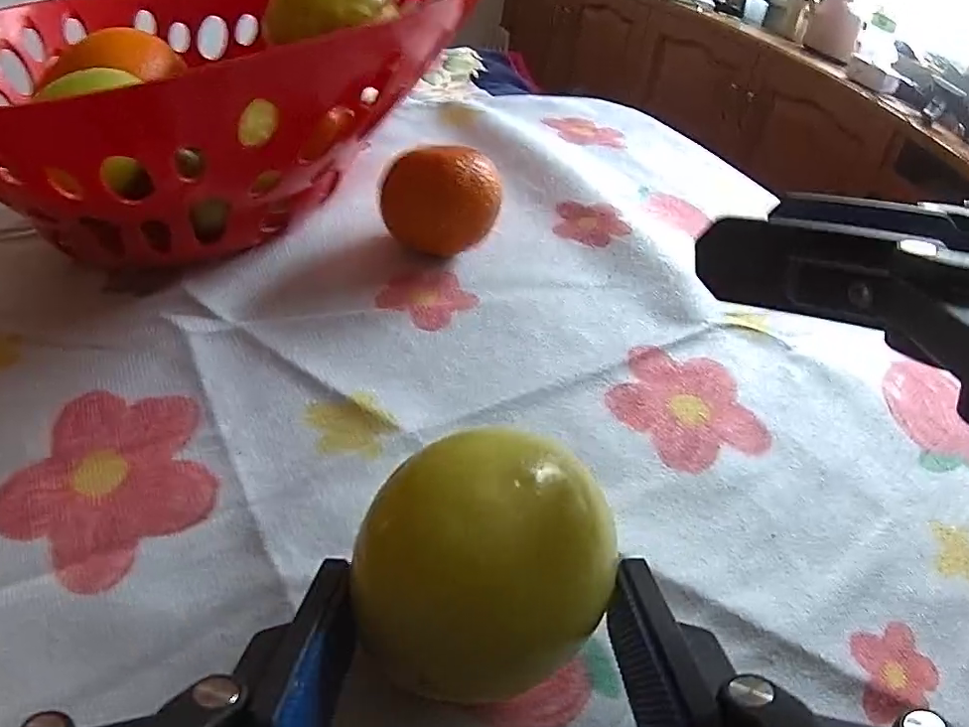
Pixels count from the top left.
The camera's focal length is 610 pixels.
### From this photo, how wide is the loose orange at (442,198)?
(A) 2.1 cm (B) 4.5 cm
B

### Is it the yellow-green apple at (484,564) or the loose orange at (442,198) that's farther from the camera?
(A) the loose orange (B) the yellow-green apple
A

